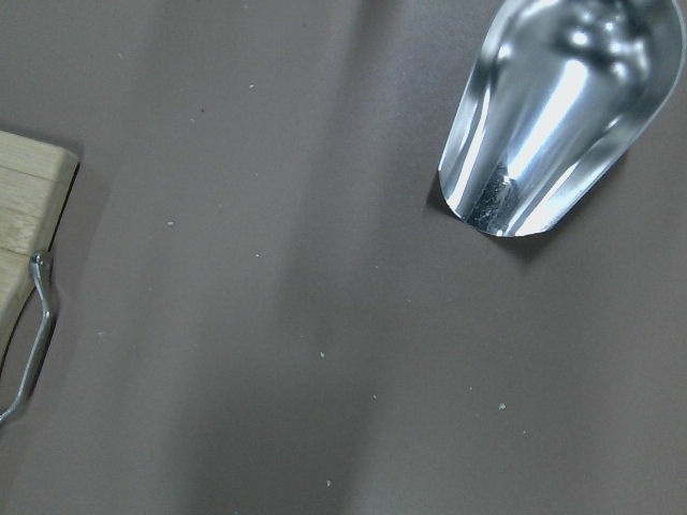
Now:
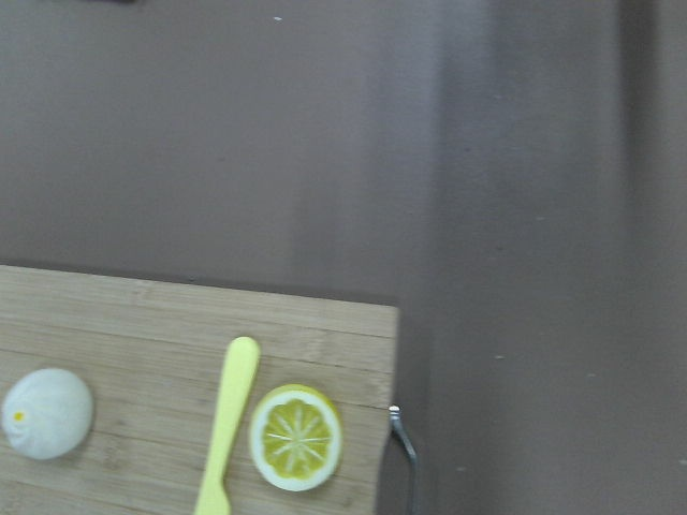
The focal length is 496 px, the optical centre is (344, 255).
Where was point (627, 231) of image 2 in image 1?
[330, 116]
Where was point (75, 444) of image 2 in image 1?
out of view
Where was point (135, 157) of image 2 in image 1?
out of view
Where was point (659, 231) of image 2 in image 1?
[361, 121]
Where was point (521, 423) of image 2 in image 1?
[174, 294]
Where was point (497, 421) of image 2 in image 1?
[151, 289]
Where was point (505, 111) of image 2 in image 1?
out of view
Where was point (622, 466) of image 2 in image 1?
[262, 351]
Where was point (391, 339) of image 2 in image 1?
[48, 181]
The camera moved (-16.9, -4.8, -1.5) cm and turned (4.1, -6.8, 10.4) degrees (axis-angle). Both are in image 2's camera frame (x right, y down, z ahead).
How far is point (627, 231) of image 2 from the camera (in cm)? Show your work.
Match in image 1: (330, 116)
Lens distortion: small
Corrected for the turn = (330, 116) rotated by (-4.1, 6.8, -10.4) degrees = (367, 153)
Disparity in x = 367 - 627 = -260 px
Pixels from centre = 367 - 344 = 23 px
Depth = (focal length * move right - pixels from centre * move ahead) / disparity = (496 * (-16.9) - 23 * (-1.5)) / (-260) = (-8382.4 - (-34.5)) / (-260) = -8347.9 / (-260) = 32.1 cm
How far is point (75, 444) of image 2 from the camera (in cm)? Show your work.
Match in image 1: out of view, so can't triangulate
Depth ~ 33.7 cm
